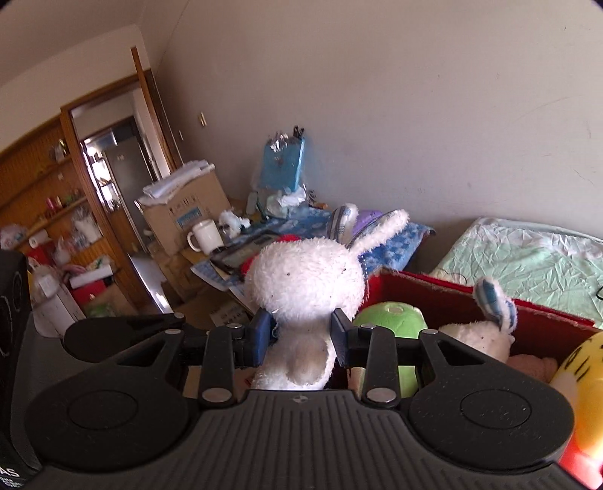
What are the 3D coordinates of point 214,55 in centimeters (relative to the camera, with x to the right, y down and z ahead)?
(-41.1, -88.6, 105.3)

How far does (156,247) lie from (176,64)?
120.2 centimetres

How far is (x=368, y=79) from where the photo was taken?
60.4cm

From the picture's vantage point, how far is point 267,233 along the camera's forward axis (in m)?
0.862

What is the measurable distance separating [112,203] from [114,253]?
215.8 cm

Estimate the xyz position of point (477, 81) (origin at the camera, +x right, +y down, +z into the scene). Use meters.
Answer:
(0.350, -0.323, 0.406)

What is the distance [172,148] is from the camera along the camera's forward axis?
7.021 feet

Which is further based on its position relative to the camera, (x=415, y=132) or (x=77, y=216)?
(x=77, y=216)

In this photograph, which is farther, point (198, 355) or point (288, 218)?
point (288, 218)

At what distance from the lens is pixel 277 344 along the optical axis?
0.130 m

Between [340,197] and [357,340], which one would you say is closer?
[357,340]

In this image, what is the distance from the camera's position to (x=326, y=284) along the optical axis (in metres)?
0.130

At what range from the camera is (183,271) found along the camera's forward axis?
1102 millimetres

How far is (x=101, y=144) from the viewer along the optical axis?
3092mm

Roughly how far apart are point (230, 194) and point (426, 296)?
5.007ft

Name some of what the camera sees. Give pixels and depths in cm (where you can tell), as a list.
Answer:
- green plush (392,319): 19.7 cm
- white plush rabbit (307,287): 12.8 cm
- red container (433,298): 24.7 cm
- pink plush (535,368)
- yellow plush (588,377)

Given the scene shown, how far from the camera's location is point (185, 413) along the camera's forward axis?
1.85 inches

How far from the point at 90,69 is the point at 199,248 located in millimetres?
2179
